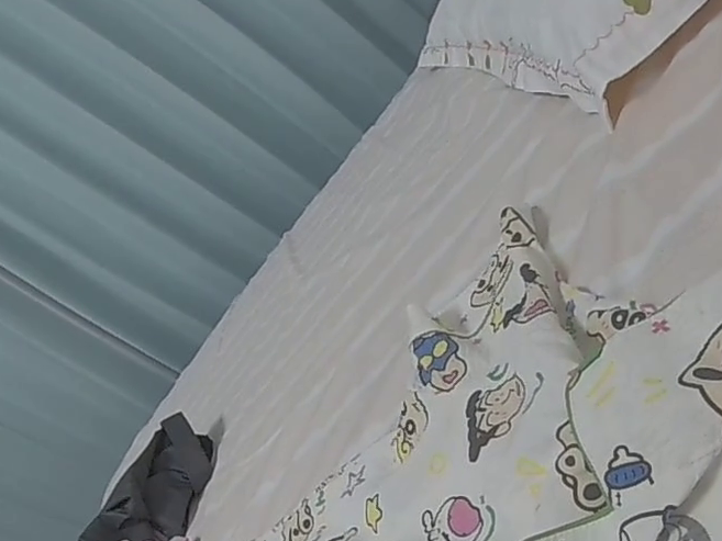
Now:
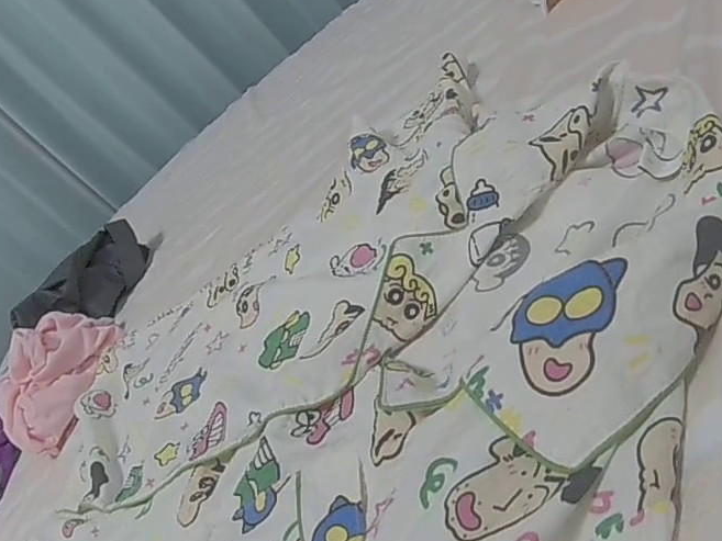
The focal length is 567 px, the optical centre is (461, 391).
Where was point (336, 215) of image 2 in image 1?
[418, 452]
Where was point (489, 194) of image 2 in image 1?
[636, 466]
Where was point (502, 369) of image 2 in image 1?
out of view
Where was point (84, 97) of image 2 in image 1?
[122, 267]
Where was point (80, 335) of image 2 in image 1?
out of view
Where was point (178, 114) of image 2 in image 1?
[216, 266]
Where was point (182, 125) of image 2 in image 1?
[223, 276]
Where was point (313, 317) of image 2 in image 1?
out of view
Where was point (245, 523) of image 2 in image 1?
out of view
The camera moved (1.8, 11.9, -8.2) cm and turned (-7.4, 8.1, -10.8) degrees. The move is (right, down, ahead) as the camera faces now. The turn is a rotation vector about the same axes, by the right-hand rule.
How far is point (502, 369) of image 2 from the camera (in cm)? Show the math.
In image 1: out of view, so can't triangulate
Depth ≈ 21.3 cm
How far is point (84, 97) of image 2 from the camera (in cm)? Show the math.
In image 1: (122, 267)
Lens distortion: too large to triangulate
Depth ≈ 134.9 cm
